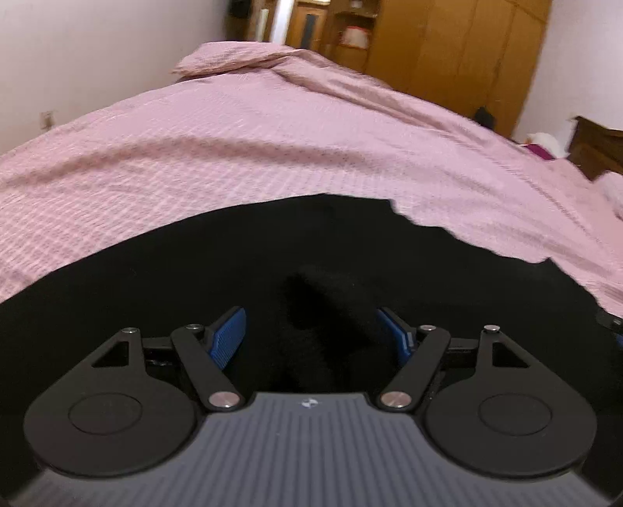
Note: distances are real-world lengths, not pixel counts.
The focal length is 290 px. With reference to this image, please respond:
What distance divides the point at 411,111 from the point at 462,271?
0.755 meters

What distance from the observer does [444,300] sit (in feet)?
0.682

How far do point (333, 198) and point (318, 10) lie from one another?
3.352 m

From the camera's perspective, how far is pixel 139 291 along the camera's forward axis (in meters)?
0.146

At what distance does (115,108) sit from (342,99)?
2.039 ft

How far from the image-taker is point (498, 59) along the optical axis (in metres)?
2.061

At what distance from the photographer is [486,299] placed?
21.9 centimetres

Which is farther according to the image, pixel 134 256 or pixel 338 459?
pixel 134 256

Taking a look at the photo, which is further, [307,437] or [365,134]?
[365,134]

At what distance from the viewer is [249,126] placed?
14.73 inches

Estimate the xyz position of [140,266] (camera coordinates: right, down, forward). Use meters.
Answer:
(-0.109, 0.010, 0.158)

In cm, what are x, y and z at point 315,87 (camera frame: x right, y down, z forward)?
(0.0, -49.4, 79.2)

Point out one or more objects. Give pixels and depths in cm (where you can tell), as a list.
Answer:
- black garment (233, 265): 18.2 cm
- dark wooden nightstand (600, 148)
- pink checked bedspread (233, 148): 31.3 cm
- white wall (97, 51)
- wooden wardrobe (447, 46): 212.2 cm
- pillow (233, 58): 76.1 cm

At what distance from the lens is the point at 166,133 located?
29.2 centimetres

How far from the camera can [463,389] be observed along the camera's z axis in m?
0.060

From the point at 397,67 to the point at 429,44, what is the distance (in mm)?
431

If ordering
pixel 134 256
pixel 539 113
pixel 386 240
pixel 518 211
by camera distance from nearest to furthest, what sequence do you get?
pixel 134 256
pixel 386 240
pixel 518 211
pixel 539 113

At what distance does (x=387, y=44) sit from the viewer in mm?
2220
